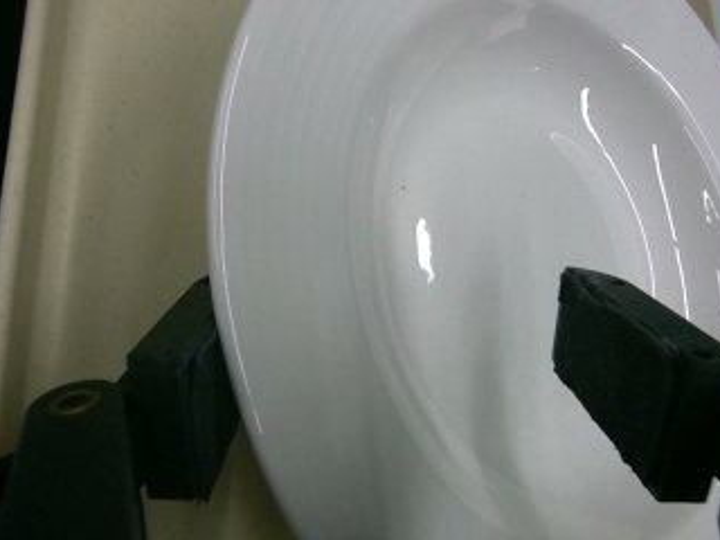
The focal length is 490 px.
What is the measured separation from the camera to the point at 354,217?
108mm

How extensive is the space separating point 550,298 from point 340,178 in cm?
8.4

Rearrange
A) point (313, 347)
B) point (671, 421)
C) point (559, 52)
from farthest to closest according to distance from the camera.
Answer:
point (559, 52), point (313, 347), point (671, 421)

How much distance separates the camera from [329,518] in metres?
0.092

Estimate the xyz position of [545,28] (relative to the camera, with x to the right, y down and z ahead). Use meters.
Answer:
(0.057, -0.074, 0.149)

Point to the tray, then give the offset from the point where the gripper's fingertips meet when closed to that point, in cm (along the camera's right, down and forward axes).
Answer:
(102, 169), offset (-6.5, -2.8, -0.7)

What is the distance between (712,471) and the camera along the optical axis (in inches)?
2.71

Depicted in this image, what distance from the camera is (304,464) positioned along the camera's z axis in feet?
0.300

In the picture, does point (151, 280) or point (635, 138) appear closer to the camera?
point (151, 280)

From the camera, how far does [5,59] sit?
9.8 cm

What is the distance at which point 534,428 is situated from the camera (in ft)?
0.458

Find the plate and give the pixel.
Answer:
[473,226]

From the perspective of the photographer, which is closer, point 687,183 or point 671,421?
point 671,421

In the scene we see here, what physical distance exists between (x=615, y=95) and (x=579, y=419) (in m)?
0.108

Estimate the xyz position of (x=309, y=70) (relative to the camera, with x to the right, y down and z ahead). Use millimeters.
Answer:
(-11, -42, 103)

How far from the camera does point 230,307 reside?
0.074 metres

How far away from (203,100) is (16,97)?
0.127 ft

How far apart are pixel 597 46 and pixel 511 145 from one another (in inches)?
1.70

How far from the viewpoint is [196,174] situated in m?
0.115
